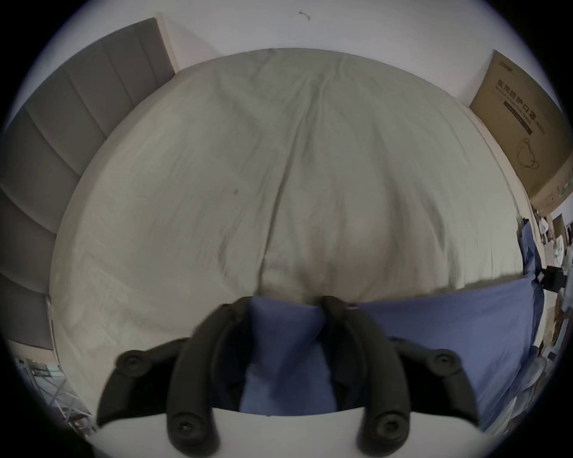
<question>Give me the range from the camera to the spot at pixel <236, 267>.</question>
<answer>108 mm</answer>
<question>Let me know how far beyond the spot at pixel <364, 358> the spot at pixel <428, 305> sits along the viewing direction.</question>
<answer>48 mm</answer>
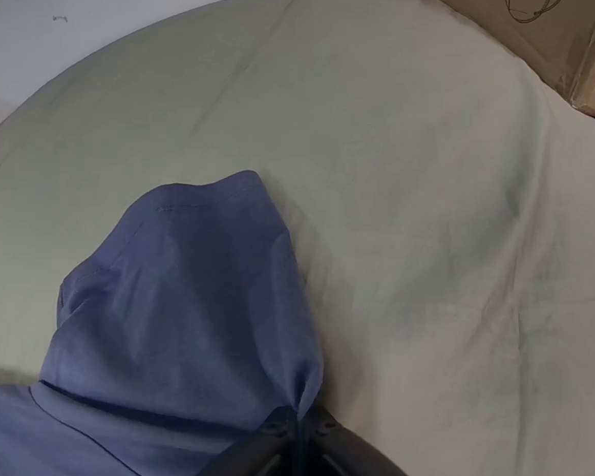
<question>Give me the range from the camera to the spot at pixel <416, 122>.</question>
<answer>193 mm</answer>
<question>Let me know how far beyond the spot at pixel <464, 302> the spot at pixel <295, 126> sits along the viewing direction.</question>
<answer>81 mm</answer>
